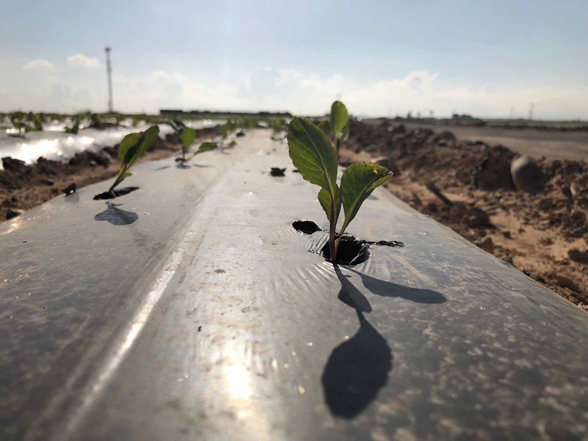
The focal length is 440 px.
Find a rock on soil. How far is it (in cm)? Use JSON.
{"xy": [526, 173], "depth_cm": 100.8}
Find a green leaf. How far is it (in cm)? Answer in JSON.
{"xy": [312, 155], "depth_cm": 33.7}
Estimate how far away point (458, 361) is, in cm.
22.4
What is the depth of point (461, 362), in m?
0.224
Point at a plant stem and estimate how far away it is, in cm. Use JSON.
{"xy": [332, 232], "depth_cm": 35.2}
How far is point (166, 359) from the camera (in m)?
0.217
